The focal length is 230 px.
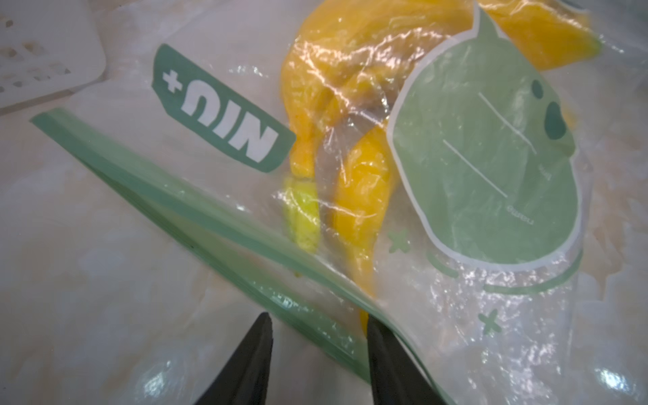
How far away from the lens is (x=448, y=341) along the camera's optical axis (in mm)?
112

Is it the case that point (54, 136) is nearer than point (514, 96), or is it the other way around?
point (514, 96)

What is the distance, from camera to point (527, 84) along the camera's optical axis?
0.115 meters

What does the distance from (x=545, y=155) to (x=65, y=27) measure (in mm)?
272

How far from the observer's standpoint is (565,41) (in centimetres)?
12.4

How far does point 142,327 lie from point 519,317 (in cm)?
18.7

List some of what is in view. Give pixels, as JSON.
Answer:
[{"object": "green zip strip", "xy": [176, 186]}]

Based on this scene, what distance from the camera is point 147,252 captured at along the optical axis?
118 millimetres

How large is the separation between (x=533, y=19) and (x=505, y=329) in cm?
15.4

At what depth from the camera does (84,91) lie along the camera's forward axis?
150mm

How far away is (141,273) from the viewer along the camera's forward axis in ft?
0.374

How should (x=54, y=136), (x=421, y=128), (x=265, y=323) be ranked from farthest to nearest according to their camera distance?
1. (x=54, y=136)
2. (x=421, y=128)
3. (x=265, y=323)

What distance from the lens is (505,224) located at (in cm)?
12.2

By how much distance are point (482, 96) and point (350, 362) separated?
13.5 centimetres

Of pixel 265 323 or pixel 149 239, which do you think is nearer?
pixel 265 323

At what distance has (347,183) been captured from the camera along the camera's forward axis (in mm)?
110

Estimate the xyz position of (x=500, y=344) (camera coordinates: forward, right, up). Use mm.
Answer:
(114, 90, -69)

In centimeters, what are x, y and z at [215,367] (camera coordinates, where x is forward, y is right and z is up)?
(10.2, -4.7, -7.2)
